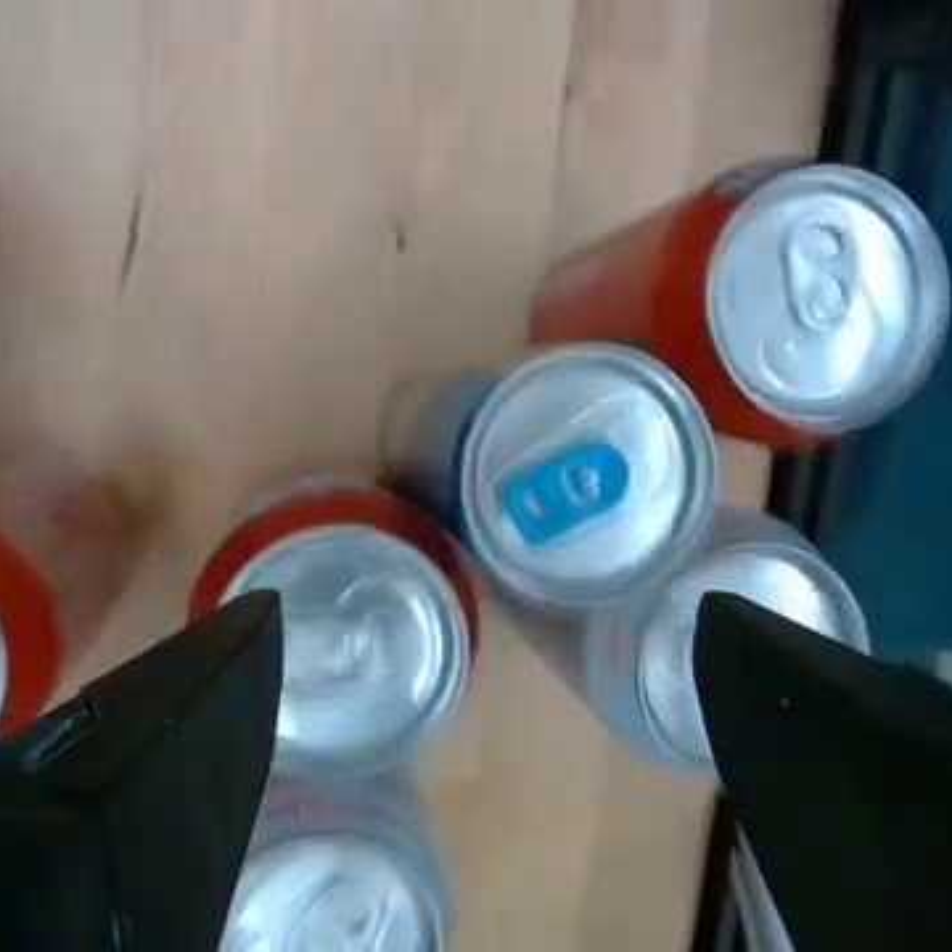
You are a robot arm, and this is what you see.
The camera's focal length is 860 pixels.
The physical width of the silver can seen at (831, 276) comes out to 0.053 metres.
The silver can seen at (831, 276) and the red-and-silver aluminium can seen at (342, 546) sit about 0.116 metres from each other.
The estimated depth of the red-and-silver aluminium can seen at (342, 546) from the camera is 0.172 metres.
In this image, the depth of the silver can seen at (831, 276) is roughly 0.178 metres.
